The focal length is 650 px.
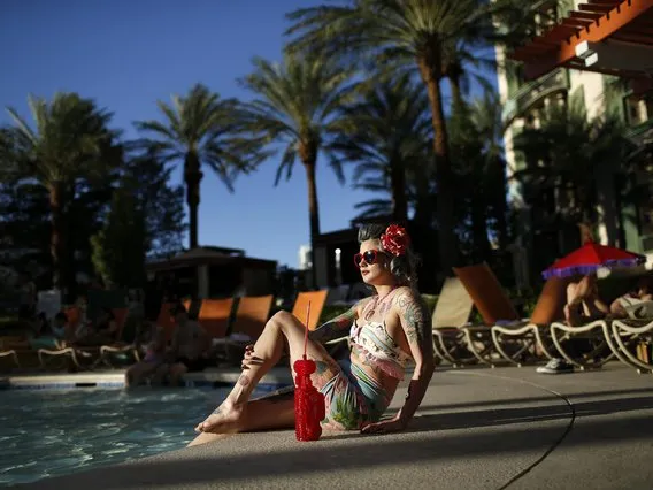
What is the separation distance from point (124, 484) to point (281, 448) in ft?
2.55

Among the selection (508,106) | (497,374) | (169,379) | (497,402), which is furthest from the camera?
(508,106)

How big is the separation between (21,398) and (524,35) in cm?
1722

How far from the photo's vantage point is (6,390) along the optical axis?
31.3 feet

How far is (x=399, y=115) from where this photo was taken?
25.9 metres

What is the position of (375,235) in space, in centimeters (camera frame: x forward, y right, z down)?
(321, 24, -5)

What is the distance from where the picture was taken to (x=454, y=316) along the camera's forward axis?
10.0 meters

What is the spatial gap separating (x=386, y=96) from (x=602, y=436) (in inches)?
950

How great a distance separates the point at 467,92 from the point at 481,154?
280 inches

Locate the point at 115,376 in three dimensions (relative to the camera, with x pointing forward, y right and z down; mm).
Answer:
(9574, -3108, 1939)

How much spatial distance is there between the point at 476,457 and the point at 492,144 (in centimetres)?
3237

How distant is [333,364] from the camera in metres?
3.13

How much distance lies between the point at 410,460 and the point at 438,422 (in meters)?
0.99

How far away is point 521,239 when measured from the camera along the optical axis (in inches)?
1255

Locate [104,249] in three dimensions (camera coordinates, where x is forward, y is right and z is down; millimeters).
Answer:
(28820, -9869, 178)

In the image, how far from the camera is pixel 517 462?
2.40m

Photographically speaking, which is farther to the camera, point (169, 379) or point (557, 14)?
point (557, 14)

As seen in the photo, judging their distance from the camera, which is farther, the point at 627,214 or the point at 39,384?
the point at 627,214

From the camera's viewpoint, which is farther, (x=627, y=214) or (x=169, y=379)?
(x=627, y=214)

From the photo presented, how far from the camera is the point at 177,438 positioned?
5322 millimetres

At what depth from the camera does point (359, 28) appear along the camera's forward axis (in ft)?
61.1

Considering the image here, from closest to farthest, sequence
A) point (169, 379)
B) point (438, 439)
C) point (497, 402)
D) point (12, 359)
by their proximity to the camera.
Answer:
point (438, 439)
point (497, 402)
point (169, 379)
point (12, 359)

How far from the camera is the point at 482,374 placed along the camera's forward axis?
271 inches
